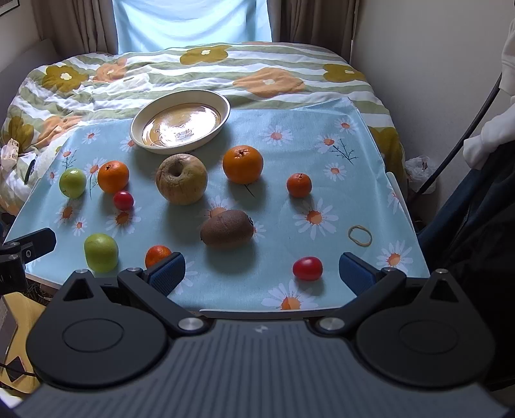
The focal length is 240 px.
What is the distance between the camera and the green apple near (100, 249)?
about 24.7 centimetres
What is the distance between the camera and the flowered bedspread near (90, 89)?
about 94.1 centimetres
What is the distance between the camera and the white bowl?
about 47.1 centimetres
